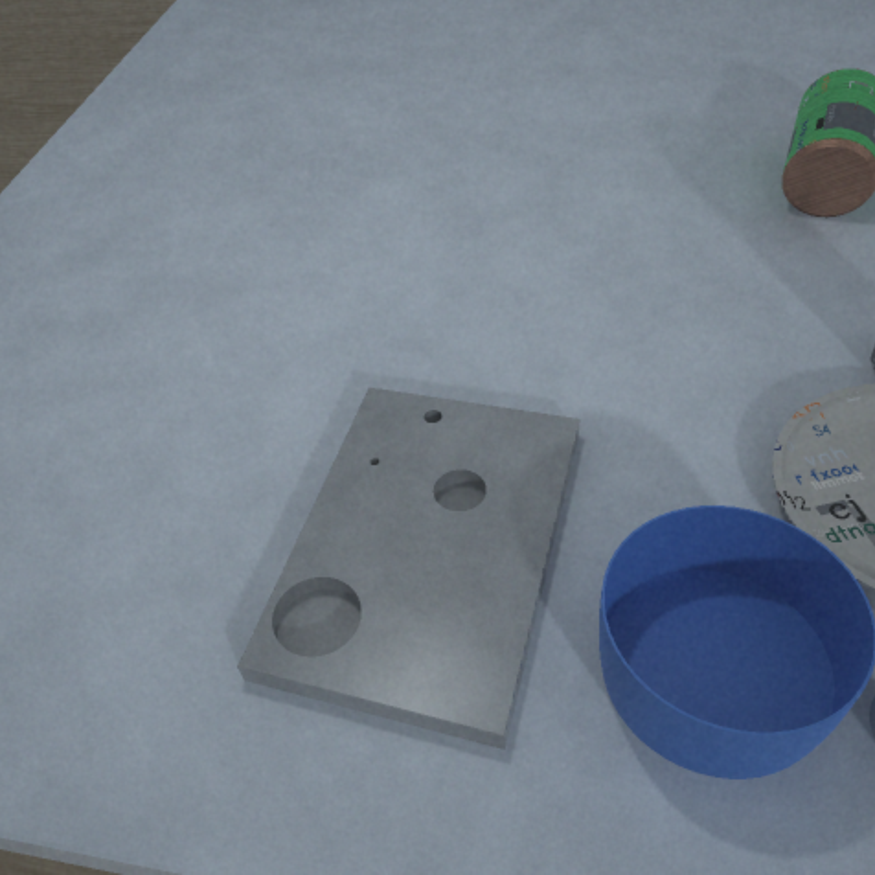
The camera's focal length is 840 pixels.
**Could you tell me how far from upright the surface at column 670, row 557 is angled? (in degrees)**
5

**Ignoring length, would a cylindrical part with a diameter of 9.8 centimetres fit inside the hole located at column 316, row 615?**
No

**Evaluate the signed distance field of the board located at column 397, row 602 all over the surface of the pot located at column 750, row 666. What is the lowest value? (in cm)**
3.4

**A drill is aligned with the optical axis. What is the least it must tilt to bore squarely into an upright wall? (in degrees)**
48

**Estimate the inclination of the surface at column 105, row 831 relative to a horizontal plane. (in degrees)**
0

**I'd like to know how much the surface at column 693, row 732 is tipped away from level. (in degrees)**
89

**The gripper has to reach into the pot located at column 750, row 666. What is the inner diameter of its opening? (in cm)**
11.4

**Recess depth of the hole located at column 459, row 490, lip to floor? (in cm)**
1.3

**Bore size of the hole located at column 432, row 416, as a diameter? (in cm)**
1.2

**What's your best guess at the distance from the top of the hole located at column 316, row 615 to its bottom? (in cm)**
1.3

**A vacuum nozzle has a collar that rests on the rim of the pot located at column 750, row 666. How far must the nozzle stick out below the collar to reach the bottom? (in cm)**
5.2

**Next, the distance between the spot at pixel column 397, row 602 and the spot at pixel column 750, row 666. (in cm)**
17.9

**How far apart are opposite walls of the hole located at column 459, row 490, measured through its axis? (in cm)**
3.1

